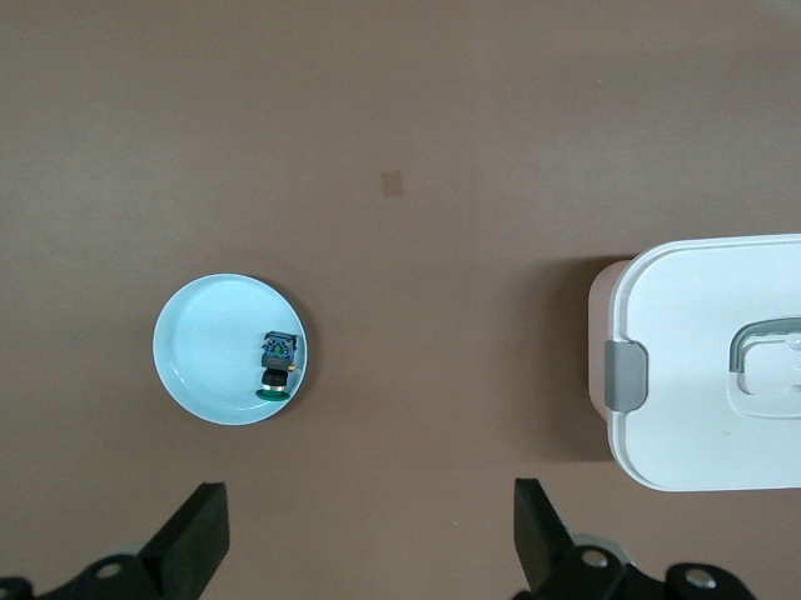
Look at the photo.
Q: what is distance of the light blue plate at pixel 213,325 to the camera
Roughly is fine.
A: 59 centimeters
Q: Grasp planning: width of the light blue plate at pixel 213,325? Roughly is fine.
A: 18 centimeters
